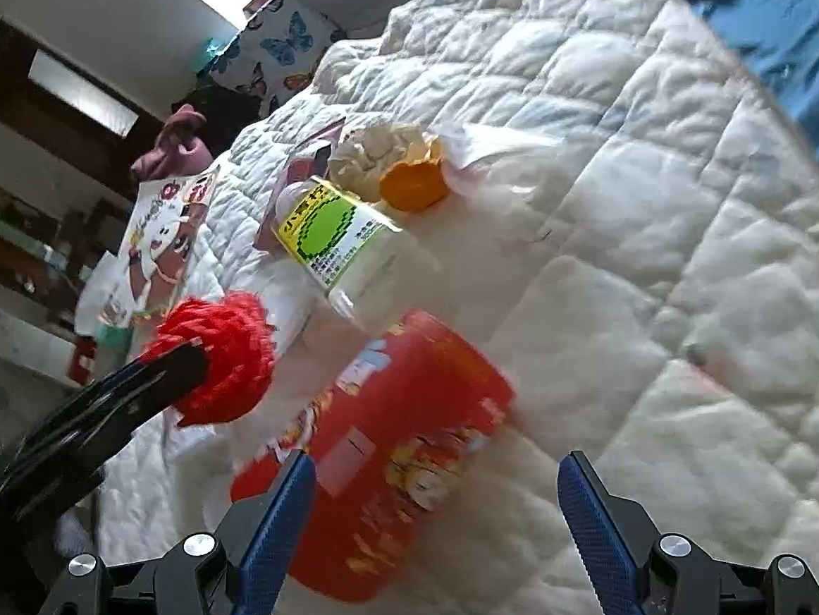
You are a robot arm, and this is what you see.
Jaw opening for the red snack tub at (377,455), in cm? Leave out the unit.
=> 6
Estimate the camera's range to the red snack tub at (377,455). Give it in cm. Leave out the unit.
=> 14
